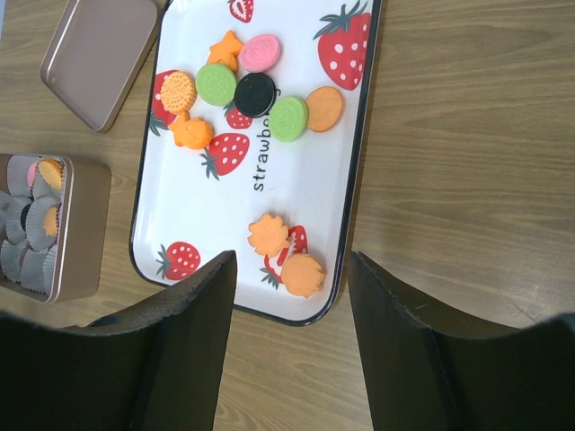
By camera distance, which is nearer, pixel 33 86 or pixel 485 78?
pixel 485 78

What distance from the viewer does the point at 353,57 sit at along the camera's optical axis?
320mm

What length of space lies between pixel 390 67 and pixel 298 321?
0.802 feet

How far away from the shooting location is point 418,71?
30.3 cm

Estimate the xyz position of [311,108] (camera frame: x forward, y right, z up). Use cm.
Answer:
(33.1, 1.9, 10.4)

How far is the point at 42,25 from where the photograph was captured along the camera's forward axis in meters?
0.547

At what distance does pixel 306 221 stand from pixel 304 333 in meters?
0.108

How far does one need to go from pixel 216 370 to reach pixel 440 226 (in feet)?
0.760

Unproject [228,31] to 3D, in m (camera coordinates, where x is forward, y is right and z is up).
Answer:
(0.372, -0.067, 0.200)

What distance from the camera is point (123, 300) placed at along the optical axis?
0.447 metres

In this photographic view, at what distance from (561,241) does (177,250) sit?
0.364 meters

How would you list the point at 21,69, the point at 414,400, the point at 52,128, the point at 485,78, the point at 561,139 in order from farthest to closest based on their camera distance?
the point at 21,69 → the point at 52,128 → the point at 485,78 → the point at 561,139 → the point at 414,400

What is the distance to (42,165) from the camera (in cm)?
48.0

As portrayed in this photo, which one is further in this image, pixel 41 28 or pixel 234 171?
pixel 41 28

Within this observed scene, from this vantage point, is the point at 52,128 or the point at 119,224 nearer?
the point at 119,224

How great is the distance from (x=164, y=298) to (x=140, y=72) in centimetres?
44.6

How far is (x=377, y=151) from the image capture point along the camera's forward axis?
12.38 inches

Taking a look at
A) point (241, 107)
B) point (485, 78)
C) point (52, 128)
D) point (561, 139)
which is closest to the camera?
point (561, 139)

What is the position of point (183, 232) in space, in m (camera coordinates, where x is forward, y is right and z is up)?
(0.403, -0.123, -0.015)

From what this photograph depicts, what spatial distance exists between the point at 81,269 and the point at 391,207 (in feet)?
1.270

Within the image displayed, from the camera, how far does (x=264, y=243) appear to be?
34.1 cm

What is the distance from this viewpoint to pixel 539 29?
0.874 ft

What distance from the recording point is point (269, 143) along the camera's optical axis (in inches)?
14.11
